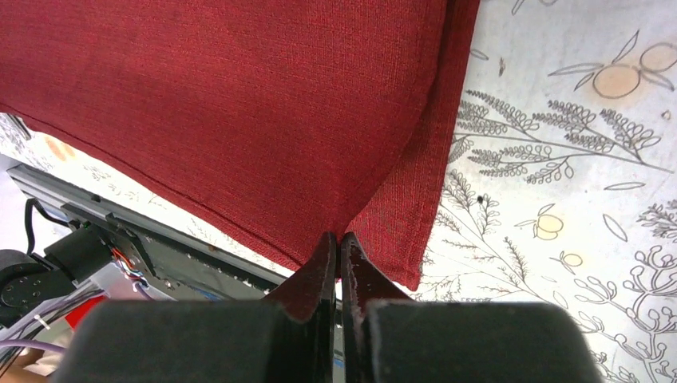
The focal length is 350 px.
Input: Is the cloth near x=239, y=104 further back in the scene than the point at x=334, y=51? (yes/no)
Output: Yes
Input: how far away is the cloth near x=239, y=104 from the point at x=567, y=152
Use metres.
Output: 0.164 metres
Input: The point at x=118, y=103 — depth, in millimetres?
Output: 276 millimetres
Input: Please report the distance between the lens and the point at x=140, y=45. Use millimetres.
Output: 220 millimetres
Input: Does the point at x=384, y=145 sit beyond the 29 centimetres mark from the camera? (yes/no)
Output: No
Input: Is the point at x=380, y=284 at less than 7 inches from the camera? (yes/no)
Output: Yes
